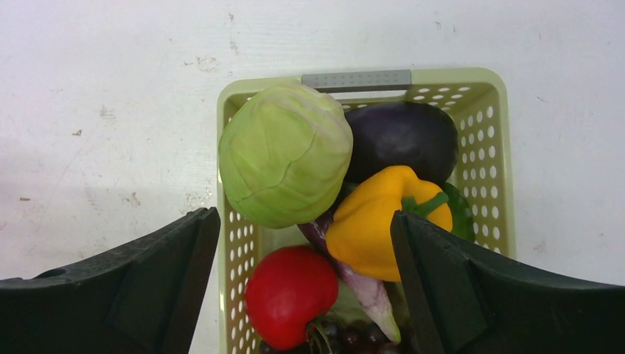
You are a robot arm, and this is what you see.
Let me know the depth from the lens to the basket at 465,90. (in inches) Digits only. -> 9.4
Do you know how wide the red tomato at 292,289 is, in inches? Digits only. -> 2.4
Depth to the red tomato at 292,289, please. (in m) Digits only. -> 0.236
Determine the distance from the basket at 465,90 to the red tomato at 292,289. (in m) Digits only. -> 0.197
